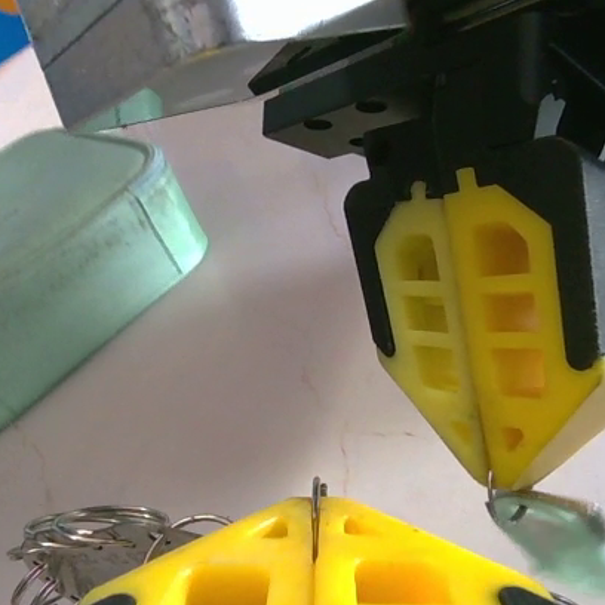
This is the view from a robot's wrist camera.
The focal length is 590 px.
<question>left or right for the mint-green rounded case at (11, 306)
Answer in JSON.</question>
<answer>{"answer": "left"}</answer>
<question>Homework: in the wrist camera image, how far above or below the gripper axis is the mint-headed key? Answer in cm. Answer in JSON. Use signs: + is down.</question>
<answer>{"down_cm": 2.2}</answer>
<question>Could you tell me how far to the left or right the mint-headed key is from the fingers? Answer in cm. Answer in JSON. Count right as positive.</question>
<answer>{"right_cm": 5.1}</answer>
